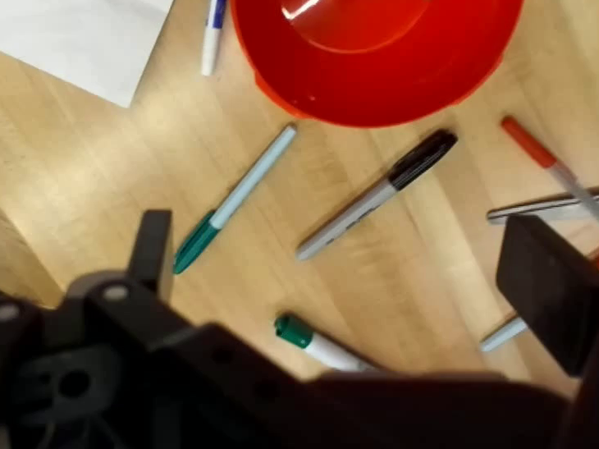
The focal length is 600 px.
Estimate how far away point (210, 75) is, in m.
0.383
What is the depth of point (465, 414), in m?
0.087
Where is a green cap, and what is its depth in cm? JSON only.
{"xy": [292, 330], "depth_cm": 44.7}
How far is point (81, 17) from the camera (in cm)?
38.1
